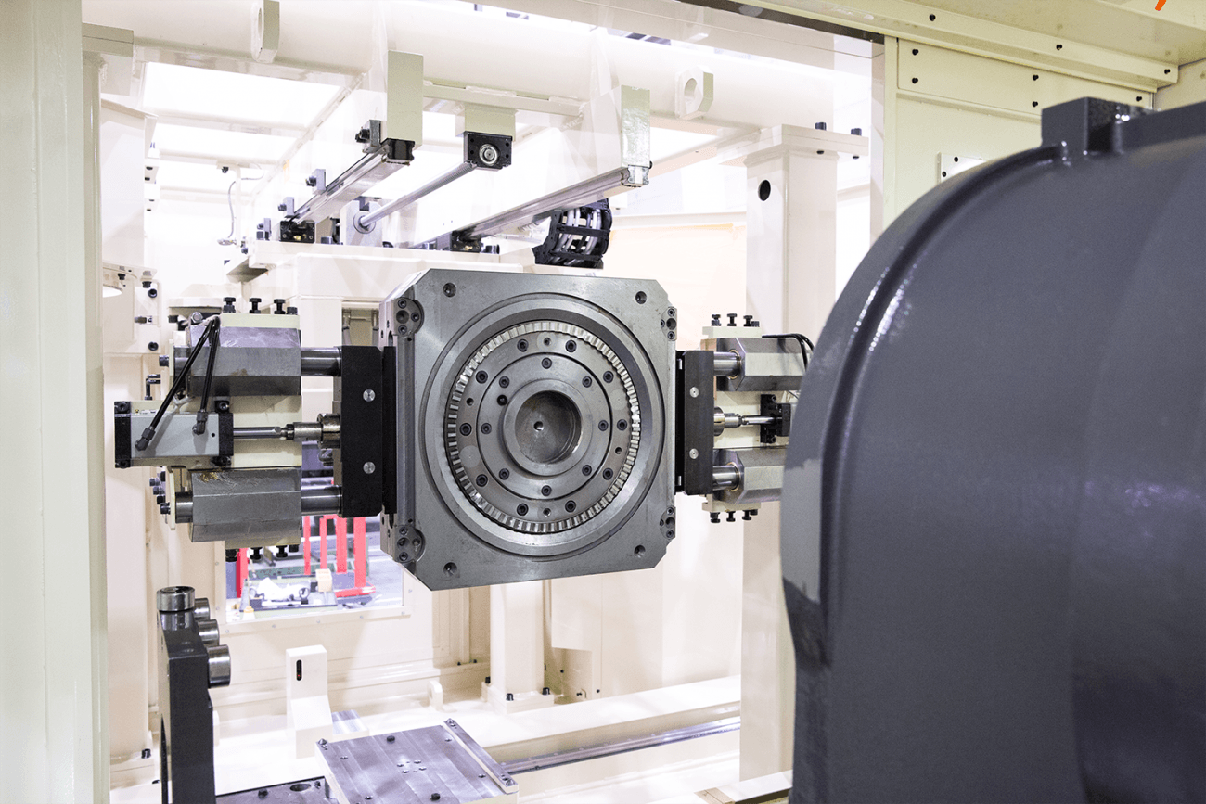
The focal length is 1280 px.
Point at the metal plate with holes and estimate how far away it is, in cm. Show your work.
Pixel: (530, 427)
Edge pixels: (518, 579), (539, 275)
Span in the image = sqrt((539 - 518)^2 + (579 - 275)^2) = 305 px
Physical span: about 62.6 cm
Distance from the camera = focal length * physical span / span in the image = 1280 * 62.6 / 305 = 262.7 cm
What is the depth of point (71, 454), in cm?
215.3
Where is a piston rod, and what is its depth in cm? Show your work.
Pixel: (309, 503)
Edge pixels: (175, 507), (342, 499)
Span in the image = sqrt((342 - 175)^2 + (507 - 499)^2) = 167 px
Physical span: about 34.0 cm
Distance from the camera = focal length * physical span / span in the image = 1280 * 34.0 / 167 = 260.6 cm
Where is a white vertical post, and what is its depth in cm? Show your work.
Pixel: (803, 312)
Edge pixels: (760, 774), (794, 133)
Span in the image = sqrt((794 - 760)^2 + (774 - 133)^2) = 642 px
Physical span: about 183.6 cm
Distance from the camera = focal length * physical span / span in the image = 1280 * 183.6 / 642 = 366.1 cm
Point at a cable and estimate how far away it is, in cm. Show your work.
Pixel: (175, 387)
Edge pixels: (139, 451), (216, 316)
Span in the image = sqrt((216 - 139)^2 + (451 - 316)^2) = 155 px
Physical span: about 29.3 cm
Distance from the camera = focal length * physical span / span in the image = 1280 * 29.3 / 155 = 242.0 cm
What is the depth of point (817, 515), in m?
1.212
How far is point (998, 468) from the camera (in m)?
1.161
